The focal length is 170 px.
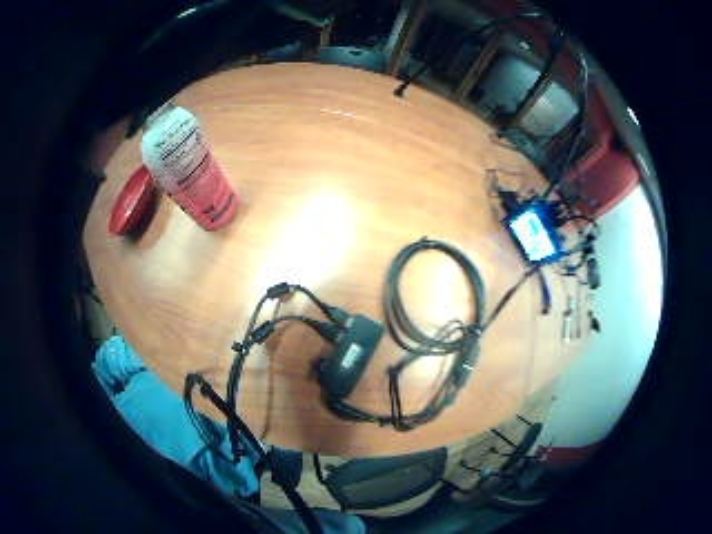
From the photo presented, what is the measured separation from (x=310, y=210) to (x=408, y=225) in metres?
0.136

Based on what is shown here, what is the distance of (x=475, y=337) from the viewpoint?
7.16 inches

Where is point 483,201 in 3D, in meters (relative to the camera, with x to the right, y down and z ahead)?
(0.237, -0.108, 0.269)

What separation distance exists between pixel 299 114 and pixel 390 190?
0.899ft

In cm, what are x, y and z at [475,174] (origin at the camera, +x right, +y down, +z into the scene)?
(24.1, -17.5, 28.8)

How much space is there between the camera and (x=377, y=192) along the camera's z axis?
0.237 metres

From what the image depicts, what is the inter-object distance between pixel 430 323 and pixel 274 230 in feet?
0.761

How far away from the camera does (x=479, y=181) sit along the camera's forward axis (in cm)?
28.5

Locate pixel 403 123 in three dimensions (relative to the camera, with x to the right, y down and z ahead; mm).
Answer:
(95, -300, 305)

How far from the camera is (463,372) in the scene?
16.5cm

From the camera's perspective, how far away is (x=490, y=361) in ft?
0.607

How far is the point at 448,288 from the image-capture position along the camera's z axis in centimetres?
21.1

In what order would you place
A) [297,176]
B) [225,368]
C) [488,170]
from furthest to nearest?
[488,170]
[297,176]
[225,368]

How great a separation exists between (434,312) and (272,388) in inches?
8.61

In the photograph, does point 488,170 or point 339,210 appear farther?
point 488,170

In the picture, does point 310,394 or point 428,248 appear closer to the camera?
point 310,394

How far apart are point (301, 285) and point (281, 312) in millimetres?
39

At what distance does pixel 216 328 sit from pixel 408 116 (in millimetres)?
541

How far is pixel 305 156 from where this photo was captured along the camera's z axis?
24.1 centimetres

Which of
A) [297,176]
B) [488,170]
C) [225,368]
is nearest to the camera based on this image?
[225,368]

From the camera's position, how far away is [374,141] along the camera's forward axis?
0.271m

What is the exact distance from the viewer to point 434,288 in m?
0.209
